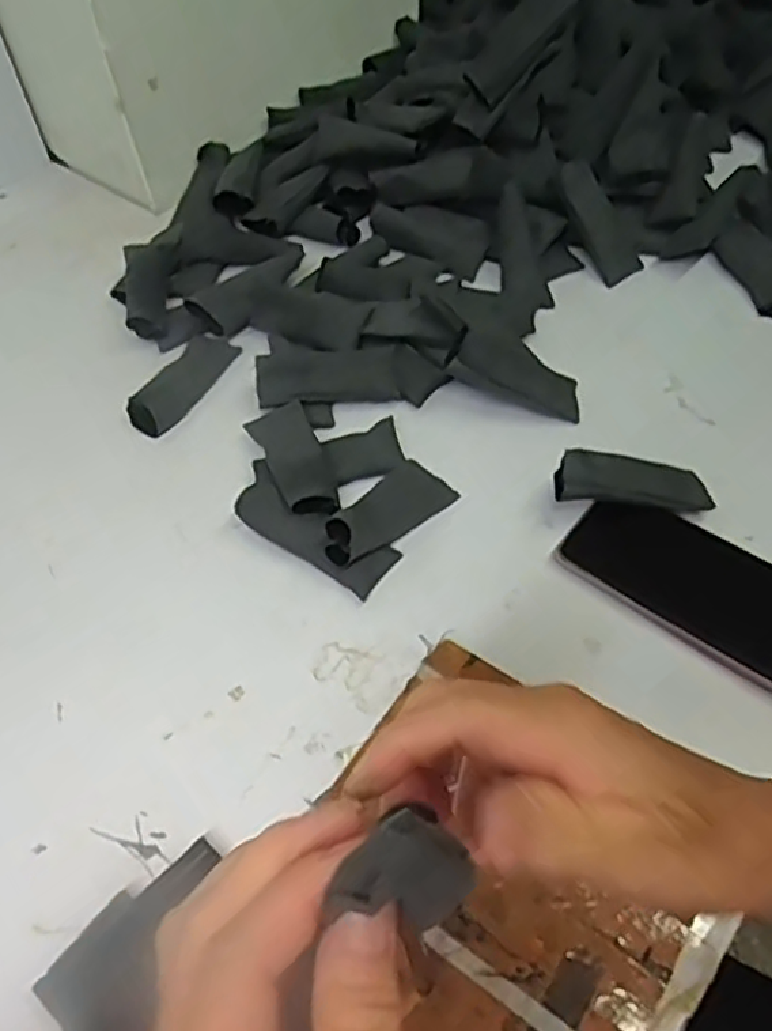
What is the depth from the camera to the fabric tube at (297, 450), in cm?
53.1
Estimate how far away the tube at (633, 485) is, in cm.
50.8
